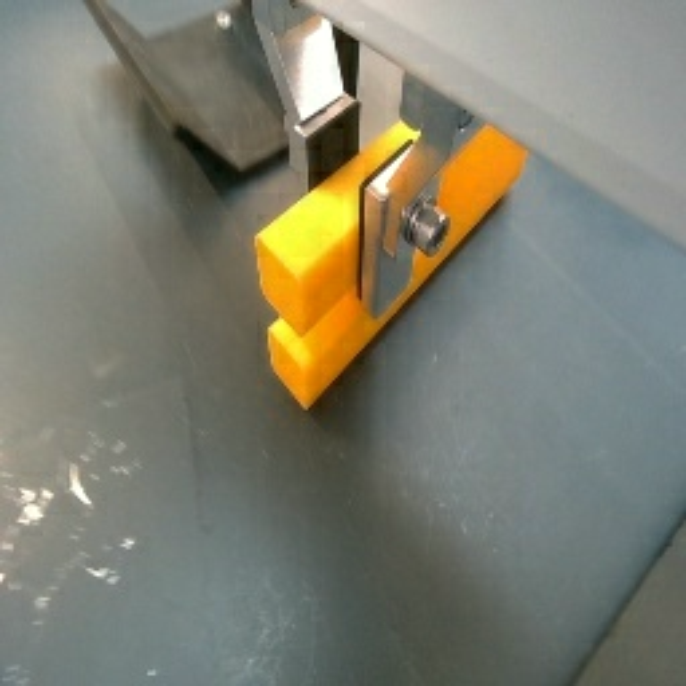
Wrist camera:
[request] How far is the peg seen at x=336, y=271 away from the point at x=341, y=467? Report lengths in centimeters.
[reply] 5.3
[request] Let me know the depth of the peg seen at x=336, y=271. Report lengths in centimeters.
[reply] 14.7
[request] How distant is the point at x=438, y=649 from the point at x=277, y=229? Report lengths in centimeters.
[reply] 11.4
